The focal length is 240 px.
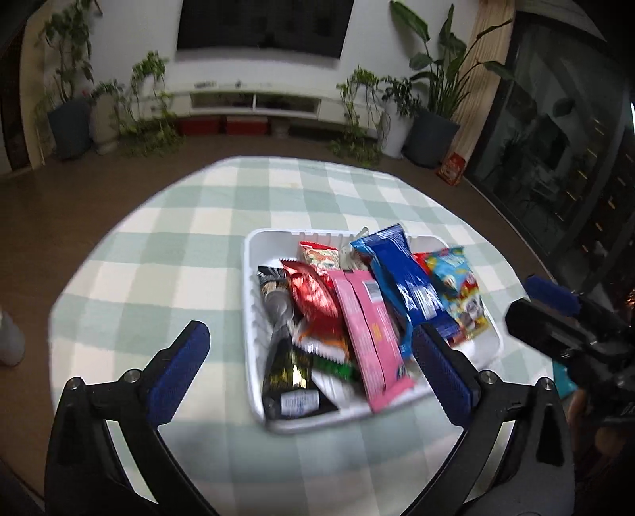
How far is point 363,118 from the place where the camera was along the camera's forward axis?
1.705 meters

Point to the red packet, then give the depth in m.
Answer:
(313, 301), 0.181 m

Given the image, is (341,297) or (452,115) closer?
(341,297)

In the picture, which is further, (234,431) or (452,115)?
(452,115)

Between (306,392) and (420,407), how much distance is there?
0.119 meters

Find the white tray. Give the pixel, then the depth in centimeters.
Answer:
(254, 317), 18.6 centimeters

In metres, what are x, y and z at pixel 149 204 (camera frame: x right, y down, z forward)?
(-0.235, -0.073, 0.297)

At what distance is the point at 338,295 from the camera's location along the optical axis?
189 millimetres

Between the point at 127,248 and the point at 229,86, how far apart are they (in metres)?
1.794

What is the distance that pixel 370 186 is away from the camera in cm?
44.4

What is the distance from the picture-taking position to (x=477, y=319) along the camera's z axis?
210mm

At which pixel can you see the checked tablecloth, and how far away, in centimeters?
(166, 254), 24.6 centimeters

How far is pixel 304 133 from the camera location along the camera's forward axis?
1908 mm

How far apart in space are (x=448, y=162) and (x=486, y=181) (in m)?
0.743

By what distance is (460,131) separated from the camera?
1879 mm

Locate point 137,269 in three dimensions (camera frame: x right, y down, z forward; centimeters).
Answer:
(-19.0, 1.7, 22.0)

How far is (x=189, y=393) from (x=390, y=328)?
0.169m

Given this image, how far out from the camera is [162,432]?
0.407 ft

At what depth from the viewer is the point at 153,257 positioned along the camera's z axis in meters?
0.237

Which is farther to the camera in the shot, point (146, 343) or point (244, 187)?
point (244, 187)
